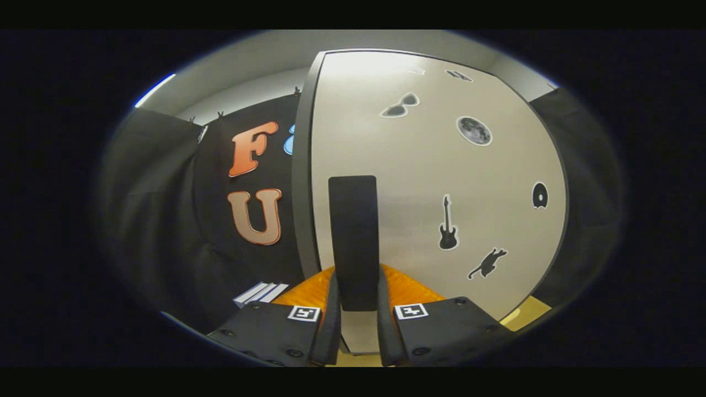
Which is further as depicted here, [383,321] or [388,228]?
[388,228]

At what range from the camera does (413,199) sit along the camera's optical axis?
155 millimetres

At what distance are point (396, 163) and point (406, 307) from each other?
0.130 m

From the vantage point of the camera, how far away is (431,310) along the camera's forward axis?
7.0cm

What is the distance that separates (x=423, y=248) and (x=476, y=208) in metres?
0.071

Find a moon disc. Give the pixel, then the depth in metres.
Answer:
(474, 130), 0.149 metres

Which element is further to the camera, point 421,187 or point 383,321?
point 421,187

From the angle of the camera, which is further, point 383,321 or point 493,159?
point 493,159

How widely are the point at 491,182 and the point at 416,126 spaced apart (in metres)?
0.103

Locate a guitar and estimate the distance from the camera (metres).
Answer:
[448, 223], 0.154 metres

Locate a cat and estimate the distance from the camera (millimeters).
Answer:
[487,263], 151 millimeters

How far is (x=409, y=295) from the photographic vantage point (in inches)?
3.64

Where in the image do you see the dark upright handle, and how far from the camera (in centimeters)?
(353, 242), 11.5 centimeters

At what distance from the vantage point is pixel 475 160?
0.150 m

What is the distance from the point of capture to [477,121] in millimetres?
148

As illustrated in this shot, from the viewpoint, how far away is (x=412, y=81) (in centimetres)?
15.3

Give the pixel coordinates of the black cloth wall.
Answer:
(165,220)

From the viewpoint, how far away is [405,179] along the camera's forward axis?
155 mm

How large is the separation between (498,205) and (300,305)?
204 millimetres

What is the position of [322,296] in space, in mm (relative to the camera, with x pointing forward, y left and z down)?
(95, 20, 63)

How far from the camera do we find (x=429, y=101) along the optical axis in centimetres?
15.2

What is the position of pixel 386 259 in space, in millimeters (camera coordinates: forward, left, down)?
(158, -27, 56)

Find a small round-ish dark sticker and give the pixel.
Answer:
(540,195)
